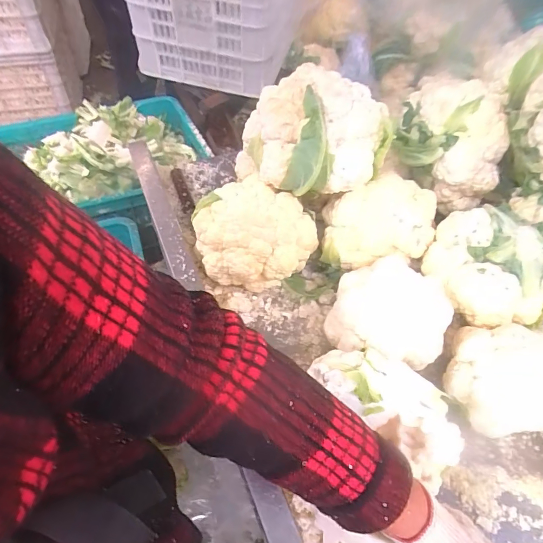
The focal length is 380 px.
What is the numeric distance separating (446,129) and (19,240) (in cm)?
61.1

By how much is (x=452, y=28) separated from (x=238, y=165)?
2.407 feet

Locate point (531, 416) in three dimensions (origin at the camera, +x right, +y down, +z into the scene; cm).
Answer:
(29.9, 16.9, 43.6)

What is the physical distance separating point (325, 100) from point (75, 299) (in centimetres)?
41.0

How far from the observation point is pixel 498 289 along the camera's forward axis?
497mm

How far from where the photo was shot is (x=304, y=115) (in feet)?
1.594

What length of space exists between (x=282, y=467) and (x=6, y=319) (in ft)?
0.741

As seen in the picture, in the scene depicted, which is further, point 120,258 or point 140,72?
point 140,72

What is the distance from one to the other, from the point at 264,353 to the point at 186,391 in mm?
71

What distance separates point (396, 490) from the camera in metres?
0.302

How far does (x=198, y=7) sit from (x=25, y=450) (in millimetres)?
929

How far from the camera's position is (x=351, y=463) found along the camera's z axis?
0.296 metres

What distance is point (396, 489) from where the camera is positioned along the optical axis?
0.302 meters

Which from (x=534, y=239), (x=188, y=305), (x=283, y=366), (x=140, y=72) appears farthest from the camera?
(x=140, y=72)

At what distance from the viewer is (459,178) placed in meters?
0.623

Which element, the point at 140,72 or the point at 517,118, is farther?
the point at 140,72

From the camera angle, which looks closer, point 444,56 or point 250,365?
point 250,365

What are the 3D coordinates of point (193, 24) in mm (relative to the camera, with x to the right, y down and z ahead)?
(-169, -528, 885)

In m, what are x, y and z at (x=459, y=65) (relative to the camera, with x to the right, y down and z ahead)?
(0.491, -0.528, 1.077)

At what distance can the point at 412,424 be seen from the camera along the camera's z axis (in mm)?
407

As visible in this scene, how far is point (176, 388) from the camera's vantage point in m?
0.246

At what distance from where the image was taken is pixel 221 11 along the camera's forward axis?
33.33 inches

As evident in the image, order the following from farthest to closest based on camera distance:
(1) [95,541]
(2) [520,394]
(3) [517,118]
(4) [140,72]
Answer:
(4) [140,72], (3) [517,118], (2) [520,394], (1) [95,541]
